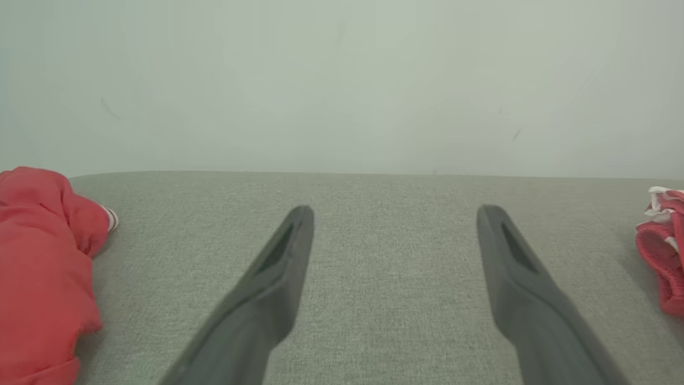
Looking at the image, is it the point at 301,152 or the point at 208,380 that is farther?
the point at 301,152

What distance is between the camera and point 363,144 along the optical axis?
2.001ft

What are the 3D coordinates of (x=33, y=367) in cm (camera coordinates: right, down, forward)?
(-14.2, 8.1, 19.6)

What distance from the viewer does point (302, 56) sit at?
0.56m

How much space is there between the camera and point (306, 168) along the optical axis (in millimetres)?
626

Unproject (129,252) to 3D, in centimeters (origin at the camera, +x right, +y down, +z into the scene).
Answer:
(-15.7, 4.5, 31.9)

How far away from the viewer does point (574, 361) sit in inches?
2.43

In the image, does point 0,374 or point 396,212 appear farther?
point 396,212

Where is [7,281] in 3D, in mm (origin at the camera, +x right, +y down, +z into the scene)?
(-179, 48, 231)

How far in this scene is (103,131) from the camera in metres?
0.61

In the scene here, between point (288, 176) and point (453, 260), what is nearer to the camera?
point (453, 260)

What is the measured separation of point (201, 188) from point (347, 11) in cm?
29.8

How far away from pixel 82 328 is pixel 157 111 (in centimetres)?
44.2

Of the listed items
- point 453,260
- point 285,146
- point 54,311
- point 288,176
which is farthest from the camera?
point 285,146

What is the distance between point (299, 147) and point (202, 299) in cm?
37.3

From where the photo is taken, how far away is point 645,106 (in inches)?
22.38

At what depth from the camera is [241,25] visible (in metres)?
0.55

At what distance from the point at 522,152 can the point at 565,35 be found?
0.17m

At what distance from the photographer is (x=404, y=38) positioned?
0.55 m

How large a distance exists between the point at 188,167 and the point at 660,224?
0.59 m

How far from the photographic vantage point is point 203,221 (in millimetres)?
355

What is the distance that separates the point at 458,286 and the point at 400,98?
0.37 m

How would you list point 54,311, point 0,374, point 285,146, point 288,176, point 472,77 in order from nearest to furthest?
point 0,374
point 54,311
point 288,176
point 472,77
point 285,146
